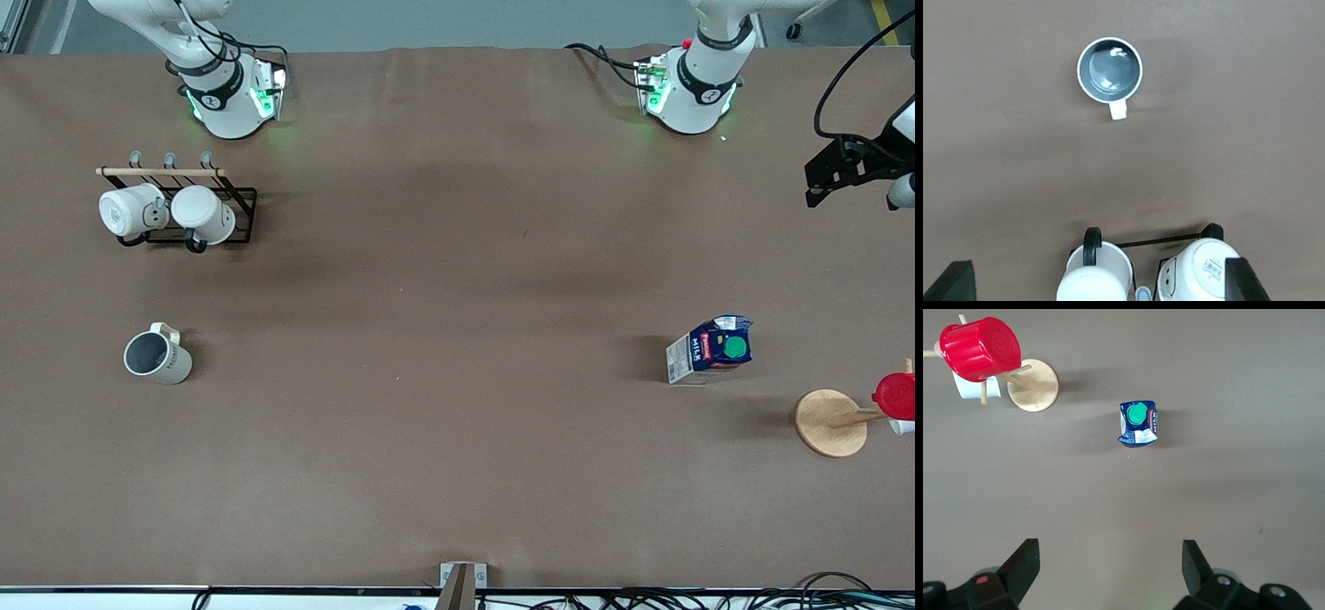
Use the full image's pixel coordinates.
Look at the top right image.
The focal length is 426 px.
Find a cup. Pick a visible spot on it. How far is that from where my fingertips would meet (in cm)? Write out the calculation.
Where the fingertips would meet: at (1100, 266), depth ≈ 16.4 cm
Cup: at (1111, 69), depth ≈ 59.0 cm
Ahead = object depth − fingertip depth = 59.0 − 16.4 = 42.6 cm
Right of the fingertips ≈ -1.2 cm
Down from the fingertips ≈ -11.9 cm
Straight-line distance = √(ahead² + right² + down²) = √(42.6² + (-1.2)² + (-11.9)²) = 44.2 cm
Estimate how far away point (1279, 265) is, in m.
0.654
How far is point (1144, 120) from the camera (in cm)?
62.9
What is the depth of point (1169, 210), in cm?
64.7
